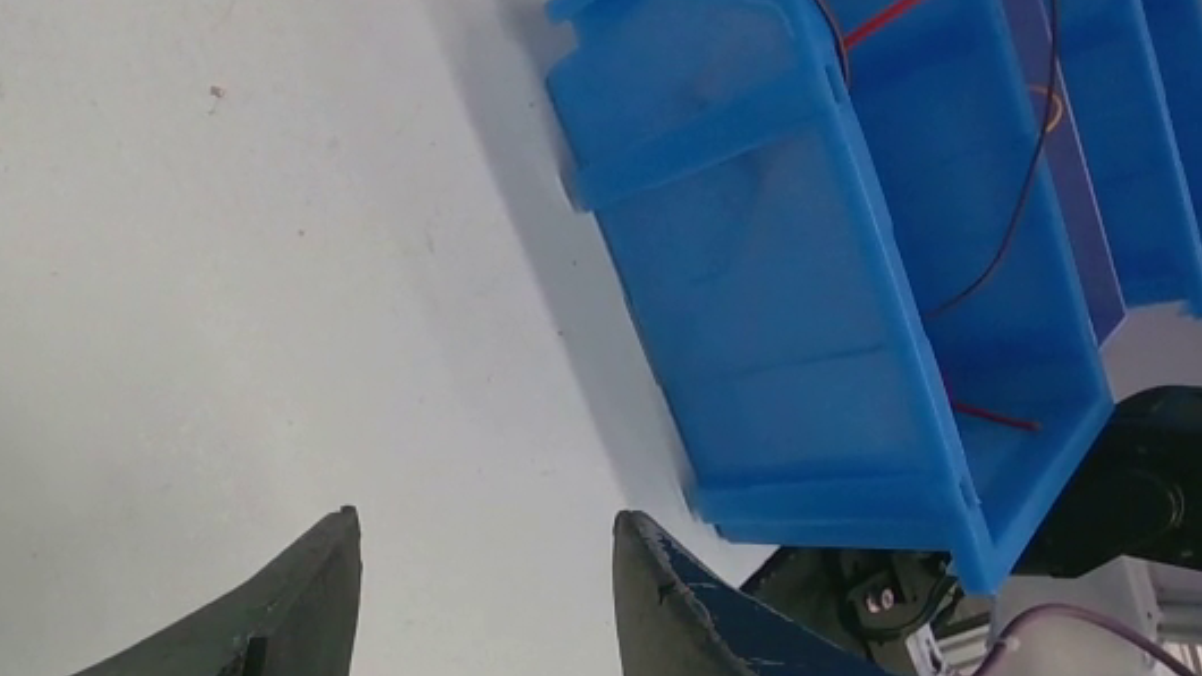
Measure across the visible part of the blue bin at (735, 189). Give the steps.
Physical size ~ 17.7 cm
Edge pixels: (635, 318), (1054, 207)
Size in pixels = sqrt((1054 - 635)**2 + (318 - 207)**2) = 433 px
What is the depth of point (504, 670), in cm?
30.3
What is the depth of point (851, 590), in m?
0.424
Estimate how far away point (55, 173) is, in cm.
22.9
